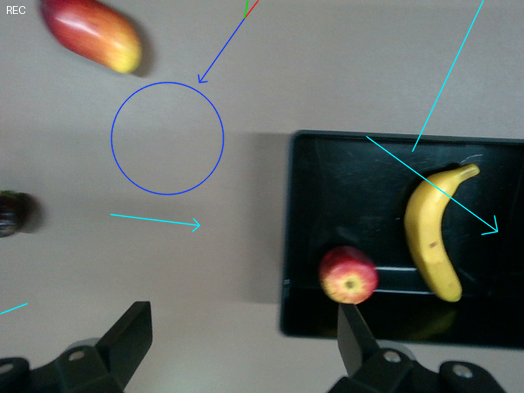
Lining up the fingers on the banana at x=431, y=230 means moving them 22.0 centimeters right and 0.3 centimeters up.
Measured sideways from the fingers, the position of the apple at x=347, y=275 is 11.2 centimeters right.
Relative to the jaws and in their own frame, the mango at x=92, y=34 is 17.9 centimeters left, 22.7 centimeters up and 20.2 centimeters forward.
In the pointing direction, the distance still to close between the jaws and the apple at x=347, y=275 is 22.4 centimeters.
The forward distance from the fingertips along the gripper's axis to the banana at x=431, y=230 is 23.5 centimeters.
